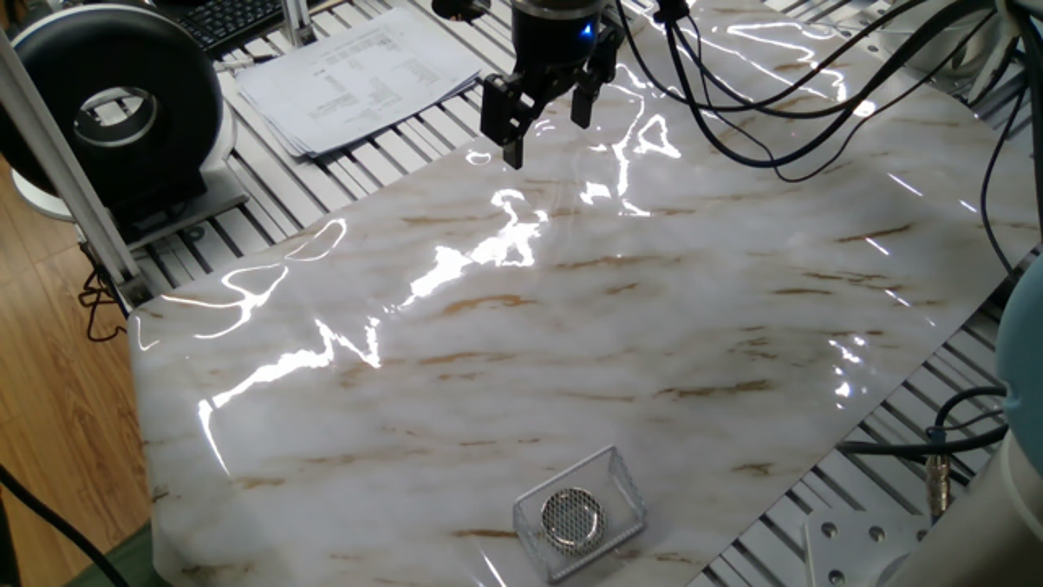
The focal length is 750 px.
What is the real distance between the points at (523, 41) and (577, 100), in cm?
13.0
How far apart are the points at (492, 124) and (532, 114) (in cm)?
3.6
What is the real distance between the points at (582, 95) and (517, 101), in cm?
8.8
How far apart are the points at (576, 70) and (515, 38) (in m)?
0.067
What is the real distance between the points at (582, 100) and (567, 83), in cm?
5.1
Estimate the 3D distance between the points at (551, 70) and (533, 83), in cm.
2.1
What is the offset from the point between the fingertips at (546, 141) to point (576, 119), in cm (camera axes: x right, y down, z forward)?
3.0, -2.5, 1.8
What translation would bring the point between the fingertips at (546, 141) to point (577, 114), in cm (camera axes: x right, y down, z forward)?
3.2, -2.9, 1.2
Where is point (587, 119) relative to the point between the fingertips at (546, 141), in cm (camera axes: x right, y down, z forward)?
4.1, -2.2, 0.5
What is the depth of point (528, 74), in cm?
64.8
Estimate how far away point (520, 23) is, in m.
0.621
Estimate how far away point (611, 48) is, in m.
0.701
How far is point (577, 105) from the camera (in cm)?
75.0
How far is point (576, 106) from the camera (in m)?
0.754
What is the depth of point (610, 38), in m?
0.690
